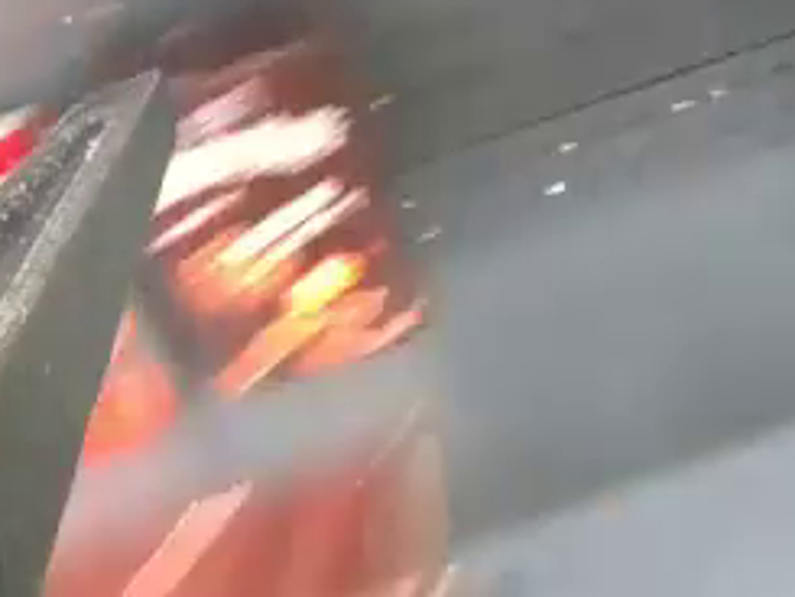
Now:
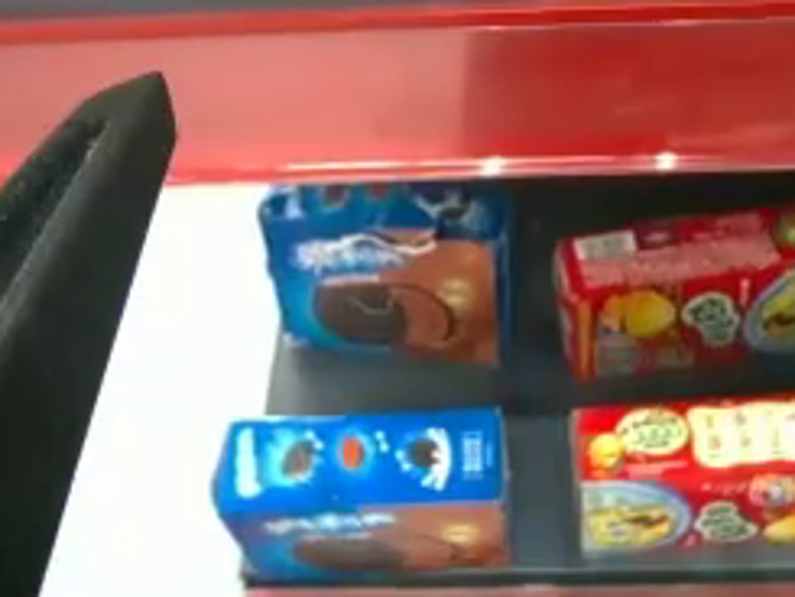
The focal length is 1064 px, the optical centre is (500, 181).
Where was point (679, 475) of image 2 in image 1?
out of view
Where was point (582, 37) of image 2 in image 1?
out of view
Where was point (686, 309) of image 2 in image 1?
out of view
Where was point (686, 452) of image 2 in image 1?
out of view
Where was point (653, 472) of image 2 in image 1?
out of view
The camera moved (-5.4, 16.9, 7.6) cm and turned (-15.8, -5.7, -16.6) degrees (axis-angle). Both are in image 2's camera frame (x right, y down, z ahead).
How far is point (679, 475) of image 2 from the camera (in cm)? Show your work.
Same point in image 1: out of view, so can't triangulate
Depth by eye ≈ 48.3 cm
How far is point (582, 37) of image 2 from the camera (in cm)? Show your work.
Same point in image 1: out of view, so can't triangulate
Depth by eye ≈ 22.4 cm
